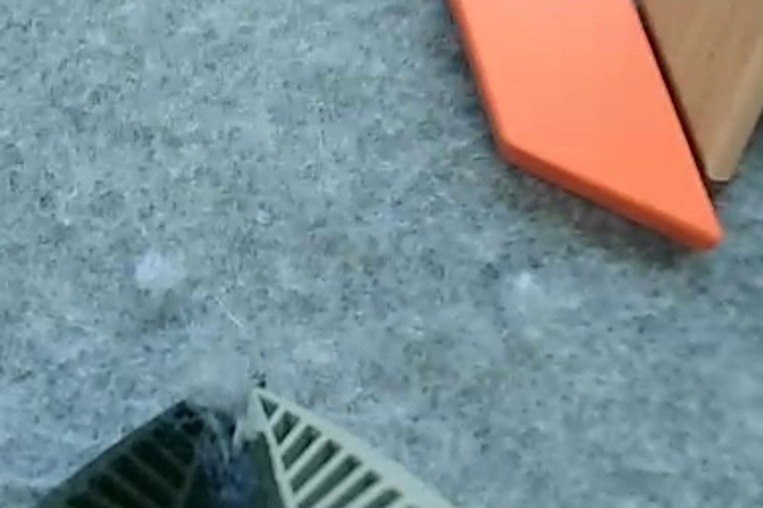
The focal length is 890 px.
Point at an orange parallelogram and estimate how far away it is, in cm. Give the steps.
Position in the image: (582, 113)
Opposite edges: (480, 95), (645, 33)
Apparent size = √((645 - 480)² + (95 - 33)²) = 176 px
Physical size ≈ 2.6 cm
Depth = focal length × physical size / apparent size = 890 × 2.6 / 176 = 13.1 cm
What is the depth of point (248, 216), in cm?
15.5
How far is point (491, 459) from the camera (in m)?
0.140
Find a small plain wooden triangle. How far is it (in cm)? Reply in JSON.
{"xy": [726, 4], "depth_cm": 13.4}
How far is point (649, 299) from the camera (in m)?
0.140
